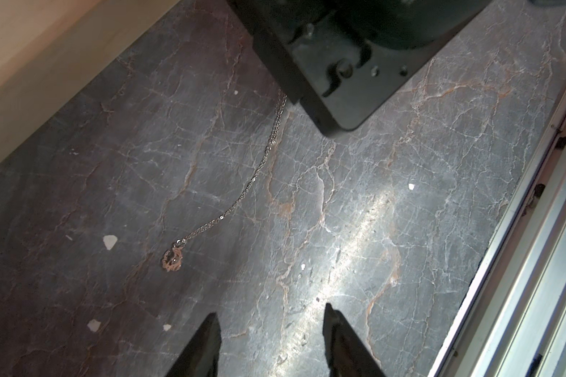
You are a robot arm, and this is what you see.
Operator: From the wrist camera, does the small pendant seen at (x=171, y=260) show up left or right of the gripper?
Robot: left
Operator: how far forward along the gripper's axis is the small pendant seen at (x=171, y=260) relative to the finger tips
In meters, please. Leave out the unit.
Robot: 0.059
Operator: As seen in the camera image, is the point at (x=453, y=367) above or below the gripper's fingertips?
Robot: below
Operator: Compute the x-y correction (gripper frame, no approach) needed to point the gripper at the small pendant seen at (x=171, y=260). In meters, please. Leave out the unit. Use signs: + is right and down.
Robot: -0.067, 0.025
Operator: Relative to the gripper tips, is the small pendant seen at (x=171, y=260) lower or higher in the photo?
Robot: higher
